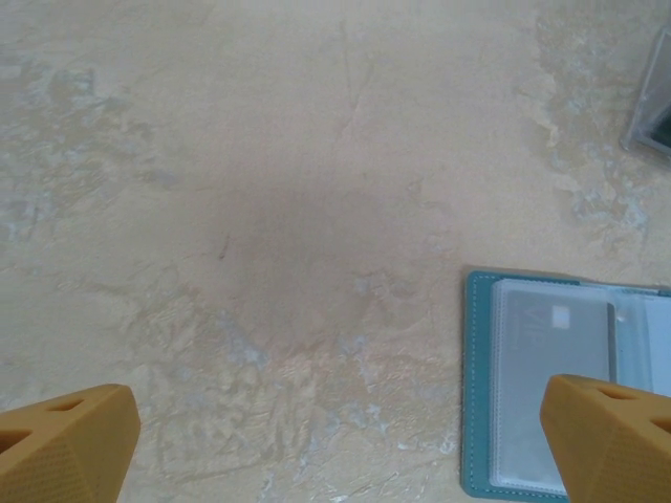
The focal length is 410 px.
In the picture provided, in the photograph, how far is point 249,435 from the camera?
189 millimetres

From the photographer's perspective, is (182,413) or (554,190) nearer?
(182,413)

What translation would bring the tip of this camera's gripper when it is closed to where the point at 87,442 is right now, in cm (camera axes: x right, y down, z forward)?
(-4.8, 0.3, -1.6)

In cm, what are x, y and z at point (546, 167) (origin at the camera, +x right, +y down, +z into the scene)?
(12.3, -4.6, 23.1)

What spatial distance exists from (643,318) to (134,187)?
27.0 cm

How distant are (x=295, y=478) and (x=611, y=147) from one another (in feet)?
0.817

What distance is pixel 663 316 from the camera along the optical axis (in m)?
0.203

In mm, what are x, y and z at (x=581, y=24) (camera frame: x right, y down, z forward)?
(160, -143, 258)

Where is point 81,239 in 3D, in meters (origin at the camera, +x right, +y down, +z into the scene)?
(-0.129, -0.005, 0.209)

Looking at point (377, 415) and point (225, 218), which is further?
point (225, 218)

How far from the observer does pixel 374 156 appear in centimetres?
22.8

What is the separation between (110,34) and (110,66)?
0.023 meters

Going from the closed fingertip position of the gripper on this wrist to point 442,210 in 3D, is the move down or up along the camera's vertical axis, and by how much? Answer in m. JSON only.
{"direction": "up", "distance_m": 0.055}

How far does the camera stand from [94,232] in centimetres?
21.0

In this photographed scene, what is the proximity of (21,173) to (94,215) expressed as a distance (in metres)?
0.048

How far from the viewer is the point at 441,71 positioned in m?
0.244

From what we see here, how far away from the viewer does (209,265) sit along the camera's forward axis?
20.8 cm

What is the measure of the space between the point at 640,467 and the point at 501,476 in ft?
0.467

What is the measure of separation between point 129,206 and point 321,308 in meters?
0.114

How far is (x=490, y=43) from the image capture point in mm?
251

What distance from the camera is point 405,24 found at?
0.827 feet

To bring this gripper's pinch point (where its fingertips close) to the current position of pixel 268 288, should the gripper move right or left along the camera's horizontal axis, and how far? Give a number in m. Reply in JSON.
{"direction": "left", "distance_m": 0.032}

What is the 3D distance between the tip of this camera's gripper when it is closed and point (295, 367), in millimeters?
108

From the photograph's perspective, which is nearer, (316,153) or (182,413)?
(182,413)

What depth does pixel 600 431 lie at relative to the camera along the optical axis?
7.3 centimetres
